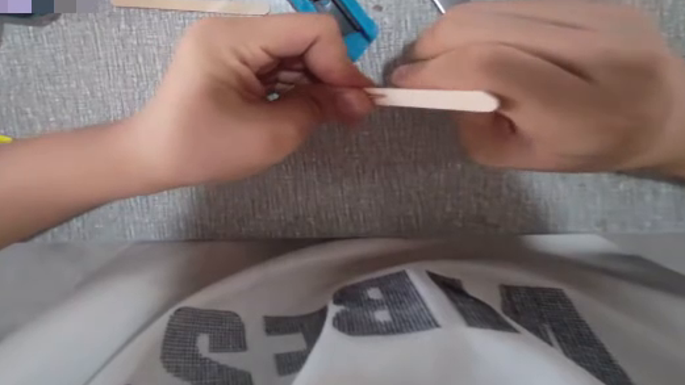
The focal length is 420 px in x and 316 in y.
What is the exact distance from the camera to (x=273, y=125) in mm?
152

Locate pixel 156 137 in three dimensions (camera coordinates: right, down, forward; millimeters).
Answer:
(-72, -26, 157)

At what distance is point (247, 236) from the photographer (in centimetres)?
27.8

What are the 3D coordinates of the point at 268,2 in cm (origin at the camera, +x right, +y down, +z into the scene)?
(-3.7, -13.3, 20.1)

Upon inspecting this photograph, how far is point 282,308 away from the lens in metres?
0.24

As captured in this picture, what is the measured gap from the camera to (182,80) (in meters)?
0.14

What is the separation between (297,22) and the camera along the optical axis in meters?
0.14

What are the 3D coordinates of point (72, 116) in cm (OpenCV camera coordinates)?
(-16.1, -5.5, 22.5)

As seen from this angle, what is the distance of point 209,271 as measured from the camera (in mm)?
264

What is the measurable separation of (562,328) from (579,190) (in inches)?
3.83

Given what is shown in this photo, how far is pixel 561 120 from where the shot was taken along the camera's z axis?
5.48 inches

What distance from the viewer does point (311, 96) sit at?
172 mm

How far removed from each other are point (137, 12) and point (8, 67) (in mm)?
94

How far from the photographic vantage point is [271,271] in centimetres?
24.3
